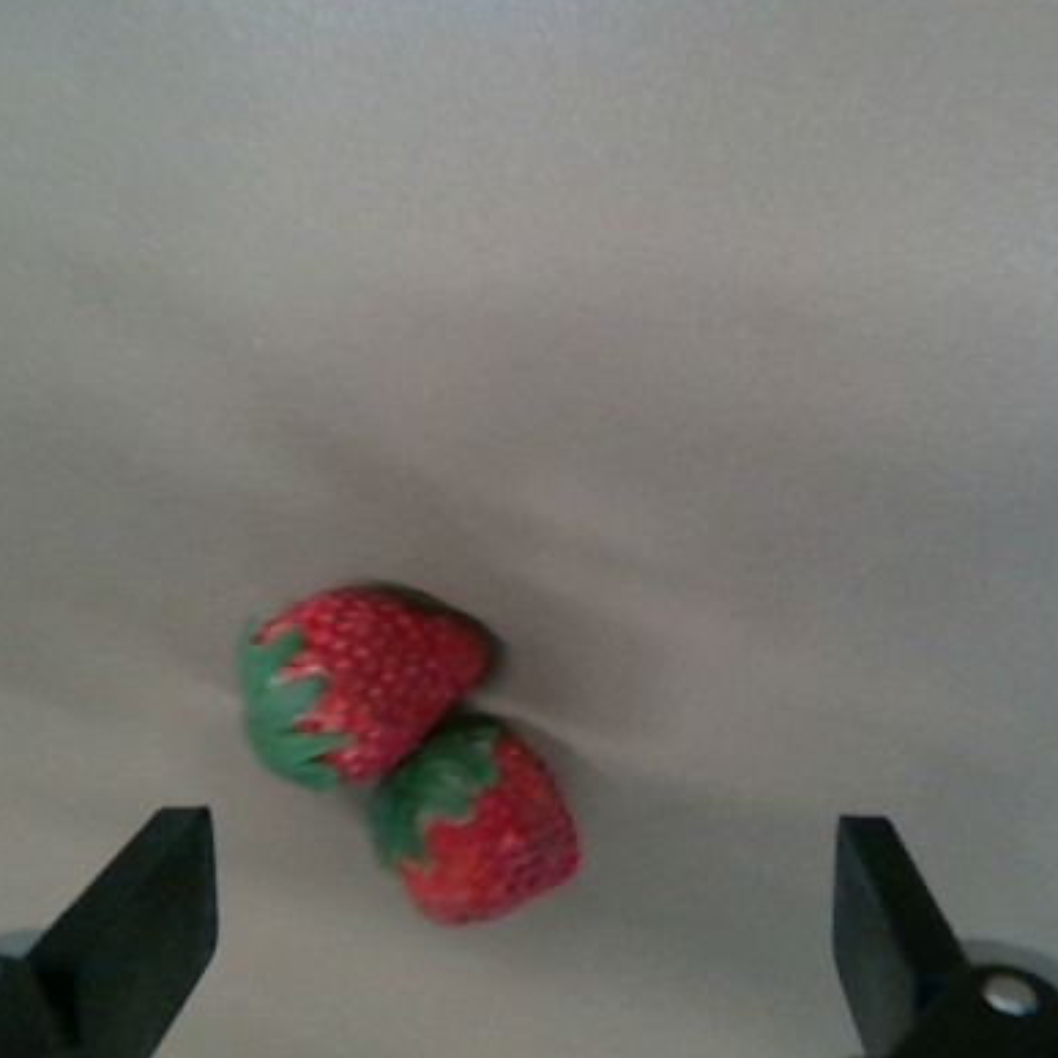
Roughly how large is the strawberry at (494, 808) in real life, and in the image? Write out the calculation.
Real size ≈ 3.0 cm
Opposite edges: (402, 878), (549, 768)
Size in the image = √((549 − 402)² + (878 − 768)²) = 184 px
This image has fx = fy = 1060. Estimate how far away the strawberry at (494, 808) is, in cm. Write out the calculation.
Distance = focal length × real size ÷ size in the image = 1060 × 3.0 ÷ 184 = 17.3 cm
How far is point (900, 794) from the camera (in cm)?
19.1
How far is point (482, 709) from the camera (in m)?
0.188
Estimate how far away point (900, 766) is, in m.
0.190
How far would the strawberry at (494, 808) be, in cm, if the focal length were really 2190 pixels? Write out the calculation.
Distance = focal length × real size ÷ size in the image = 2190 × 3.0 ÷ 184 = 35.7 cm
